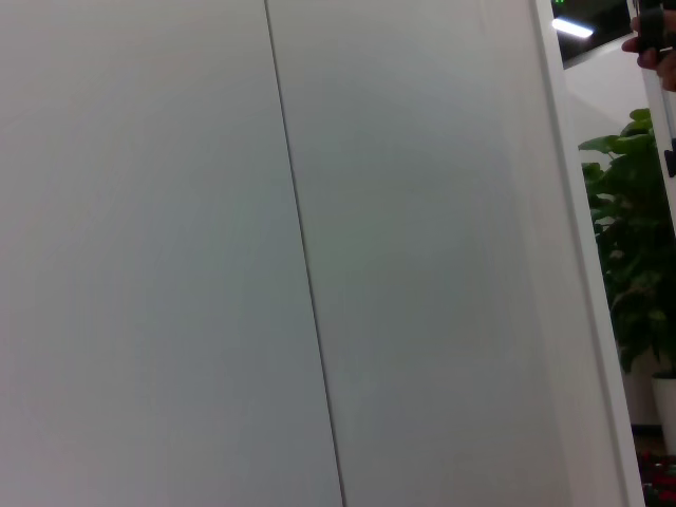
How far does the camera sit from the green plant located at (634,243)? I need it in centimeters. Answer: 223.3
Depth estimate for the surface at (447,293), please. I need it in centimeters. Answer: 78.9
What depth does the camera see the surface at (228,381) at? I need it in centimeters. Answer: 58.5
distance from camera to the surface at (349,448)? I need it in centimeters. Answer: 66.4
